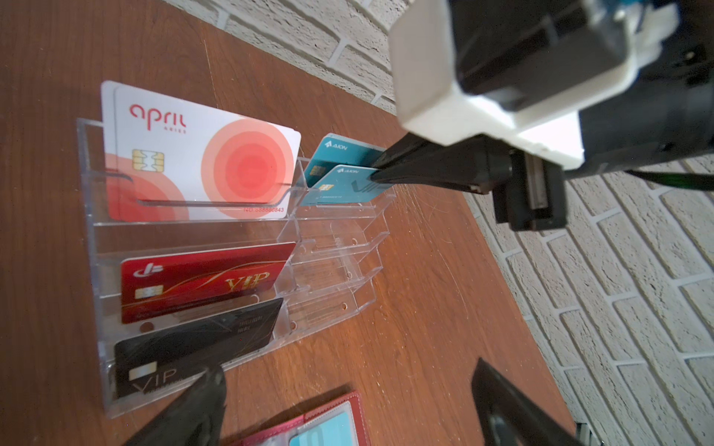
1. What lateral and vertical jog brings the TCP onto the line toward the teal credit card at (338, 149)?
Left 0.2 in, up 2.3 in.
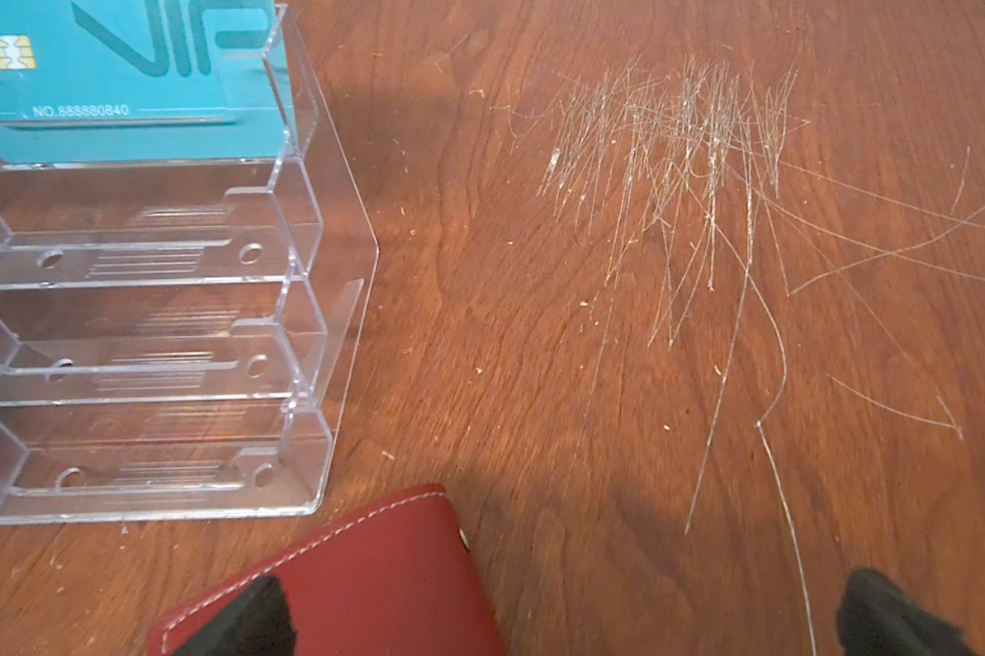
2. What lateral and vertical jog brings the TCP onto the line toward the teal card at (120, 31)?
Left 4.8 in, up 3.0 in.
